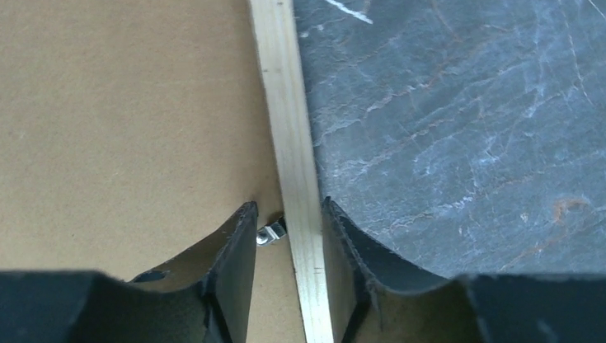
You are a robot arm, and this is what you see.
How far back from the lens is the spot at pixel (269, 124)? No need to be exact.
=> Roughly 15 centimeters.
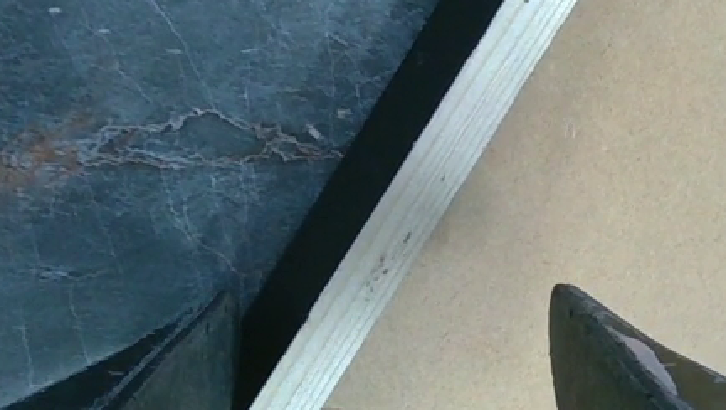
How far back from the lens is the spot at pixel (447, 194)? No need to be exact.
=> Roughly 15 centimeters.
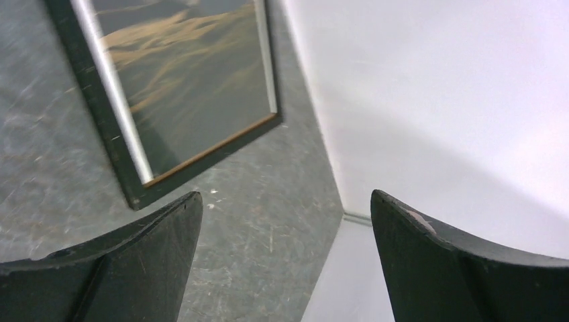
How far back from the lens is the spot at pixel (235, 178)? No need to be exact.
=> Roughly 52 centimeters.
